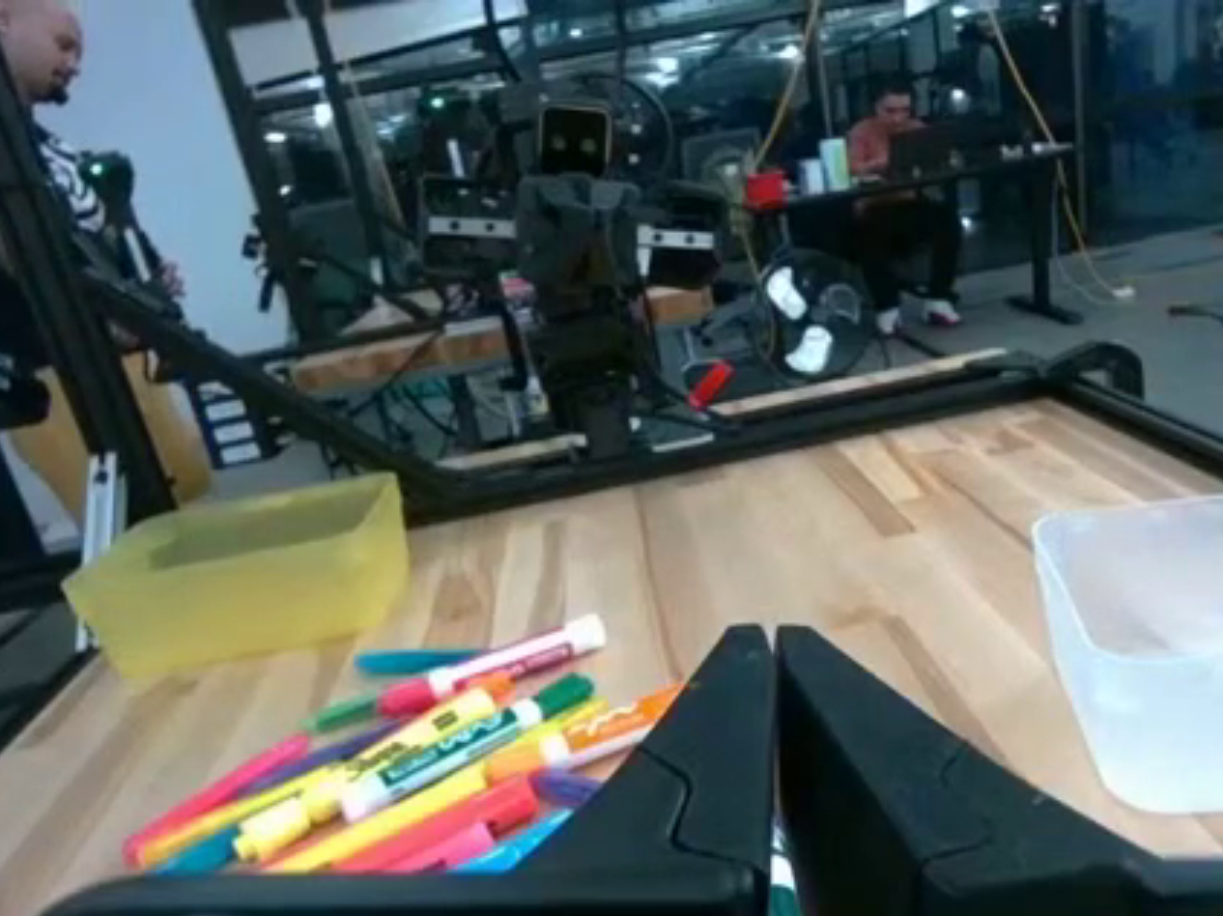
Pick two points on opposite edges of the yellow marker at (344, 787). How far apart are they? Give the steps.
Real size ~ 13.5 cm
Edge pixels: (234, 851), (505, 694)
Apparent size = sqrt((505 - 234)**2 + (851 - 694)**2) = 313 px
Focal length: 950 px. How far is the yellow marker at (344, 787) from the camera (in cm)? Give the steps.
Distance from the camera = focal length * real size / apparent size = 950 * 13.5 / 313 = 41.0 cm
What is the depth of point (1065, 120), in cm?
453.2
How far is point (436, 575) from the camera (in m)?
0.632
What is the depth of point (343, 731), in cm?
45.9
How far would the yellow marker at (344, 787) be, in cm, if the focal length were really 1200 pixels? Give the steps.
Distance from the camera = focal length * real size / apparent size = 1200 * 13.5 / 313 = 51.8 cm
